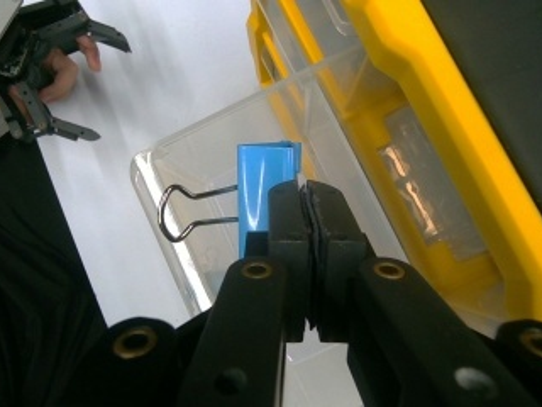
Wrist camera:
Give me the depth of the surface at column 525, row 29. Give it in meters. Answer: 0.113 m.
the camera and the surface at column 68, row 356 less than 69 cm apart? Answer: Yes.
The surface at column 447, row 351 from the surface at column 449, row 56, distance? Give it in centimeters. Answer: 9.4 cm.
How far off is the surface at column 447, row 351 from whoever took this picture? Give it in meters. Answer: 0.054 m.
